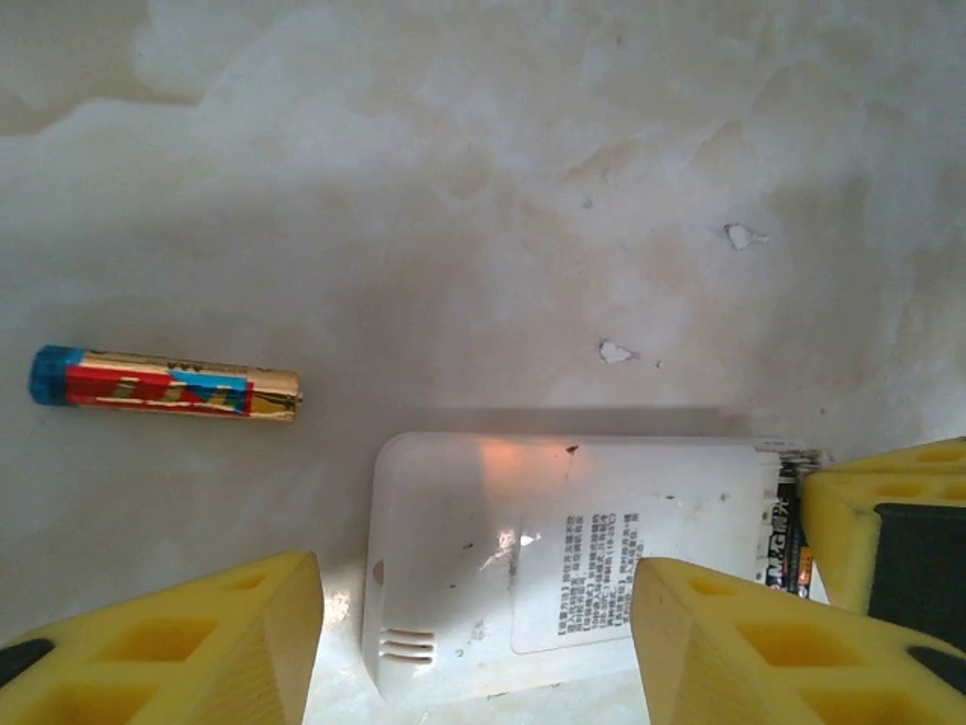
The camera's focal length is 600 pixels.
[request] If a robot asked for the item further right, in the camera's view, chose wrongly, which did it take, the white remote at column 559, row 559 or the dark battery at column 793, row 547?
A. the white remote B. the dark battery
[reply] A
[request] Which side of the image centre has room free of the dark battery at column 793, row 547, left or right?
A. left B. right
[reply] A
